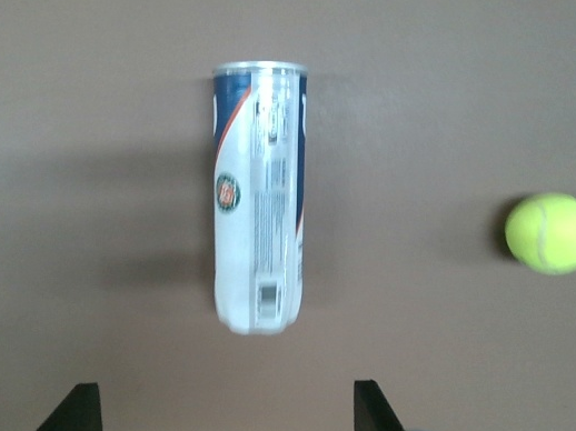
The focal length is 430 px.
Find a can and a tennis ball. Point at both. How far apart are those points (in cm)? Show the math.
Can: at (259, 96), depth ≈ 29.9 cm
Tennis ball: at (550, 229), depth ≈ 34.2 cm
Offset across the image ≈ 25.2 cm
Depth offset = 34.2 - 29.9 = 4.3 cm
Distance = √(offset across the image² + depth offset²) = √(25.2² + 4.3²) = 25.6 cm
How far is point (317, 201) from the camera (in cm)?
38.9
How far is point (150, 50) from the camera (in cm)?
35.9
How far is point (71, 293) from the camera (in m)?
0.41
